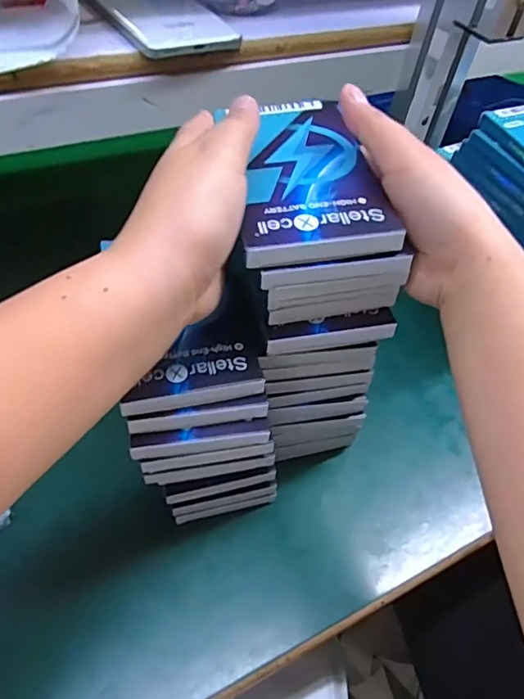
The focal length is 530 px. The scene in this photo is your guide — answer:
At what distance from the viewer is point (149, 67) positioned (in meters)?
0.364

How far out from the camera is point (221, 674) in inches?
14.39

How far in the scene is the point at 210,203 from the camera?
0.215 m

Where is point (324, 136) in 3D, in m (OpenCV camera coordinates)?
(0.036, -0.123, 0.306)

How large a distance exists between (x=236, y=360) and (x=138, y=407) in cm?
5.8

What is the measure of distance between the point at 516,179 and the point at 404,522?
301 mm

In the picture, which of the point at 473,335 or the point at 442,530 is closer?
the point at 473,335

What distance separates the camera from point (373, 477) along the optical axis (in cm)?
42.9

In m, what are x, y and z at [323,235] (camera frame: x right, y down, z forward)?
(0.029, -0.054, 0.249)

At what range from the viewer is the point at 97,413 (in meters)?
0.221

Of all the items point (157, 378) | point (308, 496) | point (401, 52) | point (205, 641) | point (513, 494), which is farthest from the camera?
point (401, 52)

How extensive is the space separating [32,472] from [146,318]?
76 millimetres

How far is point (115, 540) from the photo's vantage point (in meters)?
0.378

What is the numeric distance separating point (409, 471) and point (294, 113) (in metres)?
0.284

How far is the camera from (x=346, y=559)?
15.53 inches

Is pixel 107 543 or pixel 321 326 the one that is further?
pixel 107 543

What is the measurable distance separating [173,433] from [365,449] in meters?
0.204

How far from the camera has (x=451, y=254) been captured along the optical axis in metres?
0.254

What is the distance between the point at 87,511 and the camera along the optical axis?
38.2cm

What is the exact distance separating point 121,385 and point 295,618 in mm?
251

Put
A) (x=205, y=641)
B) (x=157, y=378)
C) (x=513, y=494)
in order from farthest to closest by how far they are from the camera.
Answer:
(x=205, y=641) > (x=157, y=378) > (x=513, y=494)

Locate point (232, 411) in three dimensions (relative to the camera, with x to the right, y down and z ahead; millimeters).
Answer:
(-16, 34, 295)

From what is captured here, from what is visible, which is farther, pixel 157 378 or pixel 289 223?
pixel 157 378
